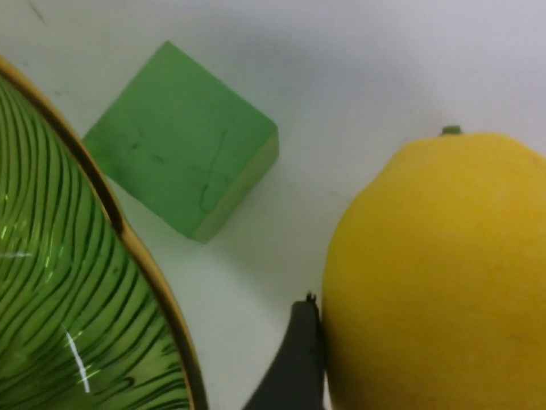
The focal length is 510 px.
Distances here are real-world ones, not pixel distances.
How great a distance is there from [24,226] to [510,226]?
0.12 m

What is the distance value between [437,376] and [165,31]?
0.419ft

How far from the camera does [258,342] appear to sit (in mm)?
151

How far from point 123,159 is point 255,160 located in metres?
0.03

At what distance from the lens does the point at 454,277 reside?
86 mm

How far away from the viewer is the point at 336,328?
99 mm

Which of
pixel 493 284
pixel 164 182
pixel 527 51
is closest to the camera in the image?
pixel 493 284

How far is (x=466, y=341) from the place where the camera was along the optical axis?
83mm

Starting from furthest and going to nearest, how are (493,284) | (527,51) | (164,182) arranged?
1. (527,51)
2. (164,182)
3. (493,284)

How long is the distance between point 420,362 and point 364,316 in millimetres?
12

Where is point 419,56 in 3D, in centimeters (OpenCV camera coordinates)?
(4.5, -4.5, 15.9)

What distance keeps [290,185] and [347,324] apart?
0.226 feet

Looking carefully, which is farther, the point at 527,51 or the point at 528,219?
the point at 527,51

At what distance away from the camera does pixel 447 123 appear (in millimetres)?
157

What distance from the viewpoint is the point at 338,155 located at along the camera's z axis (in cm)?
15.9

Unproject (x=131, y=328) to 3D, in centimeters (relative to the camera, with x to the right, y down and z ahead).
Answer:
(-3.8, 3.3, 13.8)

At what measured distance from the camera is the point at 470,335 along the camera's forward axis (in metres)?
0.08

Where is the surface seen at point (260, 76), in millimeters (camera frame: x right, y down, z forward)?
(-4, -40, 160)

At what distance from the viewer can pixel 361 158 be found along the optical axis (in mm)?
159

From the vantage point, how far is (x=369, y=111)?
159 millimetres

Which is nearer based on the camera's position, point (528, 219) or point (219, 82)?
point (528, 219)

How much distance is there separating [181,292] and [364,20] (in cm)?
10.0

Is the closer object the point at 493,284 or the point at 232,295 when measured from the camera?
the point at 493,284
